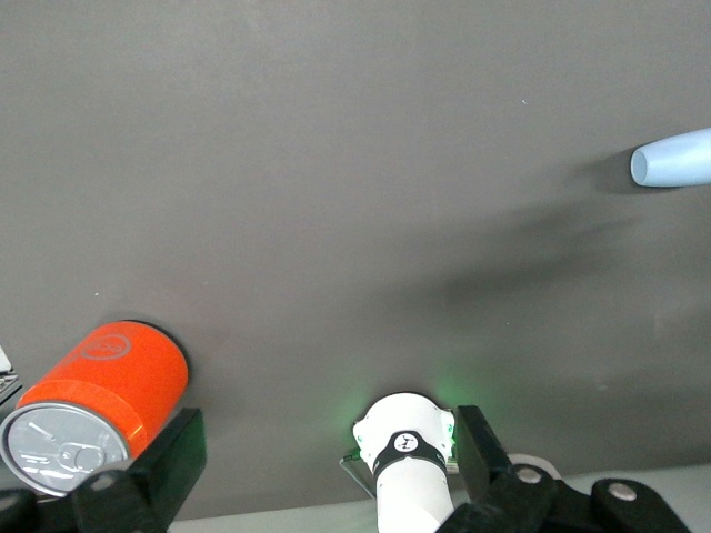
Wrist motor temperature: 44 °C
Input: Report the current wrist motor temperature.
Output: The wrist motor temperature is 44 °C.
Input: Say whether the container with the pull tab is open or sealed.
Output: Sealed
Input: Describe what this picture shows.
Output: A gripper's dark jaws reach over a plain grey surface with an orange can, a white object with a black band, and a pale blue rounded object at the right edge.
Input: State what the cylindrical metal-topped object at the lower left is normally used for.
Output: Holding a drink
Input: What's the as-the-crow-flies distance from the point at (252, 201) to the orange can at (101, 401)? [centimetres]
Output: 34.0 centimeters
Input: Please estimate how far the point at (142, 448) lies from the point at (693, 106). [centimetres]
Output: 90.5 centimeters
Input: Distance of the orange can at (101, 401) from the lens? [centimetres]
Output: 55.8 centimeters
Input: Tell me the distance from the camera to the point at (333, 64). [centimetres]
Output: 58.2 centimeters
